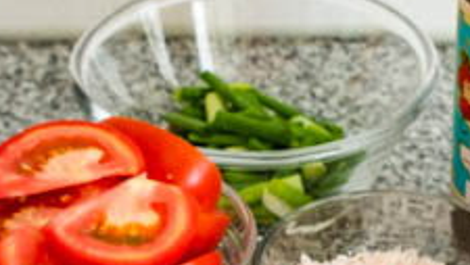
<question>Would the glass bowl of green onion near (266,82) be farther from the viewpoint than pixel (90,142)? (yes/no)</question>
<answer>Yes.</answer>
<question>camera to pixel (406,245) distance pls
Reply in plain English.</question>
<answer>The camera is 41.5 inches from pixel (406,245).</answer>
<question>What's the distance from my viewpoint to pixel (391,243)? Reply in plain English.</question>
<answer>41.6 inches, roughly.</answer>
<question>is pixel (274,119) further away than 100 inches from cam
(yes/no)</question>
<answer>No.</answer>
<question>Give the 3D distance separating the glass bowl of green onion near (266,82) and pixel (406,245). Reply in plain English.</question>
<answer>It's about 7.2 inches.</answer>
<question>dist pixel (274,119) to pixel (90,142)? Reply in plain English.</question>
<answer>~5.5 inches</answer>
